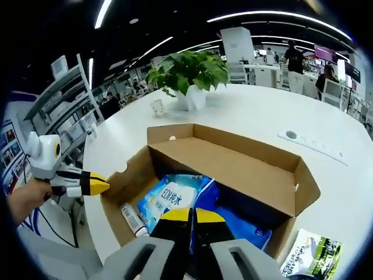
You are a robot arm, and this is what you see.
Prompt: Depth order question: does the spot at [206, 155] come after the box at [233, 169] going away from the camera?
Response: Yes

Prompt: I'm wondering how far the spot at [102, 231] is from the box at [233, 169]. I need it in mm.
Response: ~340 millimetres

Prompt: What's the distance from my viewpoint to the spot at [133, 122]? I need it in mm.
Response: ~699 millimetres

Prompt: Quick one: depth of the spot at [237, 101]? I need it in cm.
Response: ~55.8 centimetres

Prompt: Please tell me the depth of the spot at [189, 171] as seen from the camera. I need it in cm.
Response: ~18.6 centimetres

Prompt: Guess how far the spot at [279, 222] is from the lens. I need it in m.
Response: ~0.100 metres

